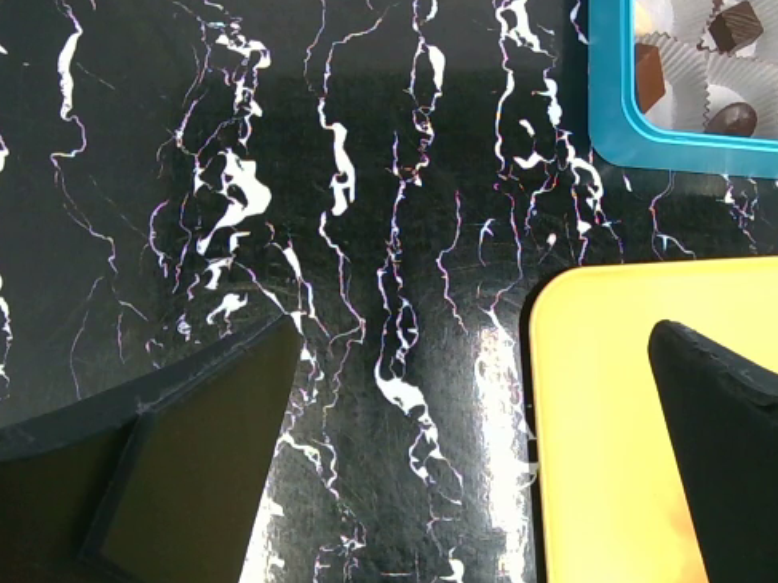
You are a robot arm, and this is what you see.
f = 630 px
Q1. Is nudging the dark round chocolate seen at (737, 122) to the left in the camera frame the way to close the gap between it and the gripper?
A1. yes

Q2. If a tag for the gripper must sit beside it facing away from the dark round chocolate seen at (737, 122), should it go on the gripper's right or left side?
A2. left

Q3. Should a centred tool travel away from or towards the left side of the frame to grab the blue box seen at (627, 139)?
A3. away from

